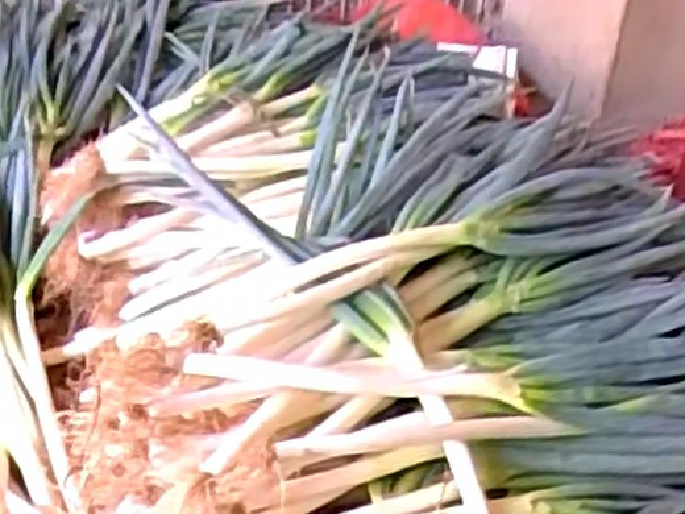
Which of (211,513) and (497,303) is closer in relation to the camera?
(211,513)

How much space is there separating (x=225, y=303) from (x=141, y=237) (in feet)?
0.531

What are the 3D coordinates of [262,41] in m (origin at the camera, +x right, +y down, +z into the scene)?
(-0.128, -0.345, 1.599)

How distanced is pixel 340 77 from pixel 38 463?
77.0 cm

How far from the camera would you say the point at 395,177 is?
3.804ft

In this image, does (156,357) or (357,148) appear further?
(357,148)

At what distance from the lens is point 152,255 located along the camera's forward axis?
126.2 cm

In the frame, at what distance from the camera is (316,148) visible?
1344mm

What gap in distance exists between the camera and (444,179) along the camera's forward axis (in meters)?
1.213

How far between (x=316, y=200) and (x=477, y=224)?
0.931 feet

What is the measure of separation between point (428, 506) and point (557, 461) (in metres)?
0.147

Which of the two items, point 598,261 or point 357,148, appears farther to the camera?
point 357,148

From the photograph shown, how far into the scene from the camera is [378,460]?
971 mm

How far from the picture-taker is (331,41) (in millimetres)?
1590

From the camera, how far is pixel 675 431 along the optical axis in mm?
1034

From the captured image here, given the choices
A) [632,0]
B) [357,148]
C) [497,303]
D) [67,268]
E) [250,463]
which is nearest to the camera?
[250,463]

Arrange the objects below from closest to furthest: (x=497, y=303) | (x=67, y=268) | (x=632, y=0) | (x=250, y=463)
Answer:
(x=250, y=463), (x=497, y=303), (x=67, y=268), (x=632, y=0)

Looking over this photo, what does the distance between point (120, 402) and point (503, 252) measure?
0.454 meters

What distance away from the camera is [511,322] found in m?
1.112

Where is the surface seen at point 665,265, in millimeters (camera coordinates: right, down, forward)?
(404, 11, 1254)

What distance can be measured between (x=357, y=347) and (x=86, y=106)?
30.84 inches

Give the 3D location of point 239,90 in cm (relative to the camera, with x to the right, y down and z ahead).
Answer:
(-15.3, -24.6, 147.3)

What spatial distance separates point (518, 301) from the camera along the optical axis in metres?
1.111
